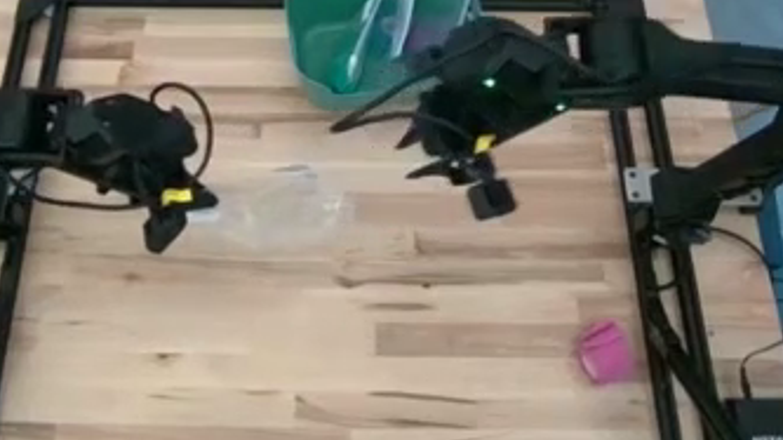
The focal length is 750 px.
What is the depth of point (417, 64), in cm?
74.8
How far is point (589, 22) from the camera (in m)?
0.645
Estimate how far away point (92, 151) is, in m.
0.735
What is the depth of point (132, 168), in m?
0.804
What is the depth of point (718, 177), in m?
0.844
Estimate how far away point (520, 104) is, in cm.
67.5
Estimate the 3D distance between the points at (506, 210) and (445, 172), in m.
0.068
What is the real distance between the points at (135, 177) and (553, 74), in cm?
44.7
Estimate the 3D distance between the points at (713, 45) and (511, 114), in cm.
17.7
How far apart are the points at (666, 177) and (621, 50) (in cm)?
37.4
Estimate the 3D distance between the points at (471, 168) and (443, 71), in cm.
9.9
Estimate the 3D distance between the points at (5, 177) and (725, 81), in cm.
81.5
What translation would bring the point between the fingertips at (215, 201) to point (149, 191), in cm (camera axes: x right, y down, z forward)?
-6.1, -1.9, -8.0
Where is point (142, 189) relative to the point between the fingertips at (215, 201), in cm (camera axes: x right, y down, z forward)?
-6.7, -2.2, -8.5
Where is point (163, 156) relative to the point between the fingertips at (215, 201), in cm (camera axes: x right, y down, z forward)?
-4.0, -5.9, -10.2
